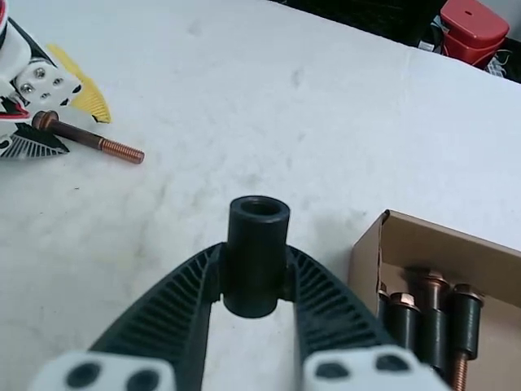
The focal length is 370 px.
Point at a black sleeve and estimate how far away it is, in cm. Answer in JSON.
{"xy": [259, 229], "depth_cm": 11.8}
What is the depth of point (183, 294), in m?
0.102
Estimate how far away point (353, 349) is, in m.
0.083
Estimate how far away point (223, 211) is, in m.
0.253
